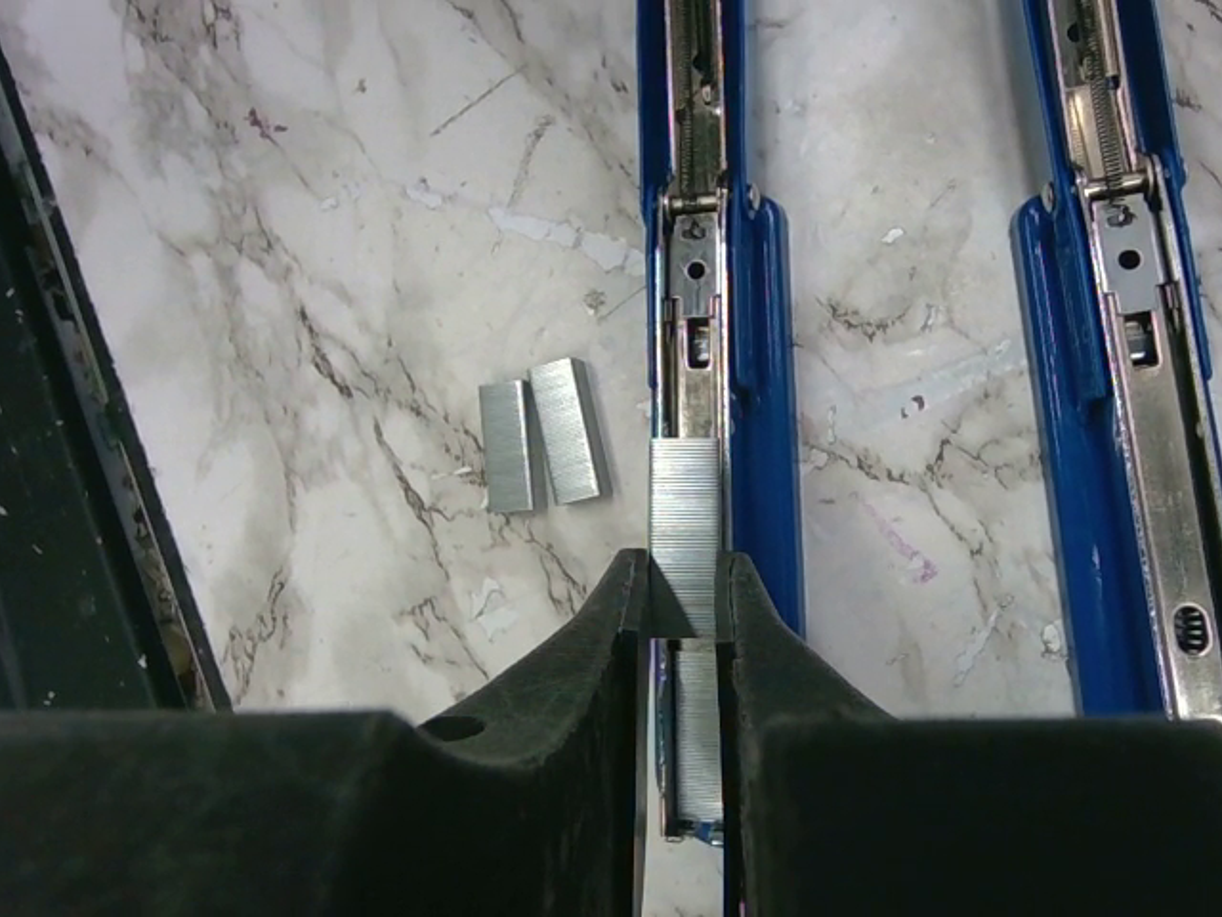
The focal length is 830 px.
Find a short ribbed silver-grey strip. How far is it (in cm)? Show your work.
Location: (506, 419)
Opposite edges: (505, 383), (515, 511)
Apparent size = sqrt((515 - 505)^2 + (511 - 383)^2) = 128 px
Actual size: about 3.2 cm
Distance from the camera = focal length * actual size / apparent size = 830 * 3.2 / 128 = 20.8 cm
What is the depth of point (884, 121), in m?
0.194
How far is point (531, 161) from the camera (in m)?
0.216
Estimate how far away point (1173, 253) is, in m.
0.156
